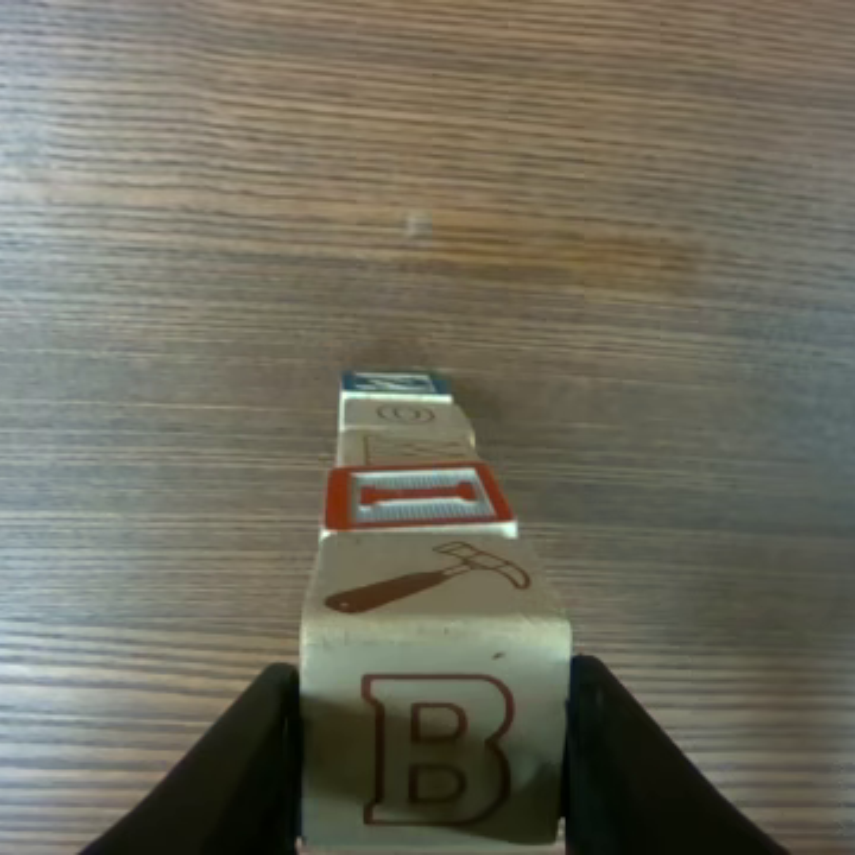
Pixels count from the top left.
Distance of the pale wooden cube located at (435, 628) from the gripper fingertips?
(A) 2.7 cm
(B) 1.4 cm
(B)
